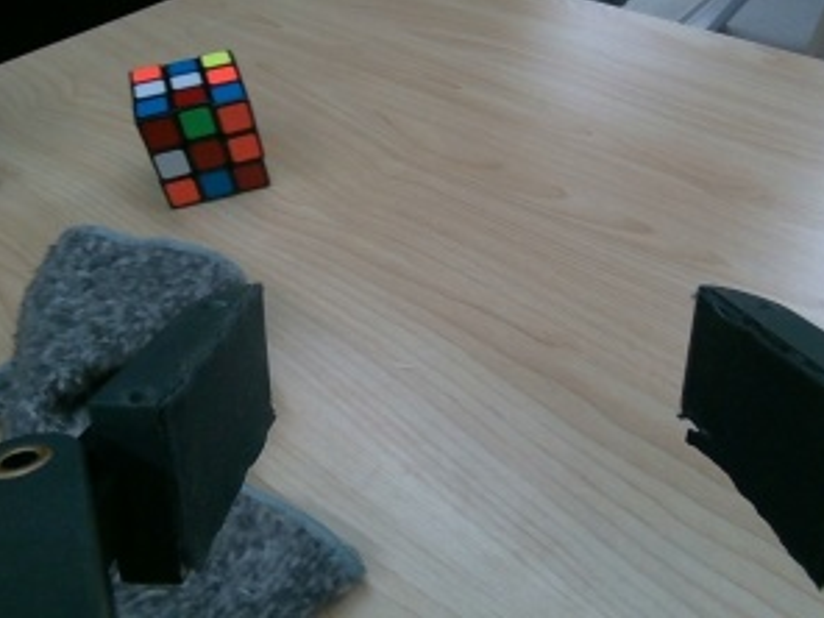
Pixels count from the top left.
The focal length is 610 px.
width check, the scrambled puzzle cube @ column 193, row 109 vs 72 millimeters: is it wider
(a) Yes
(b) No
b
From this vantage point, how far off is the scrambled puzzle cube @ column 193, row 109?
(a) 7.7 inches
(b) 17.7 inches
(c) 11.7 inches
c
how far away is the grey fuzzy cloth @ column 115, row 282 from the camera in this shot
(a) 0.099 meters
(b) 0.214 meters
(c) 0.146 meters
b
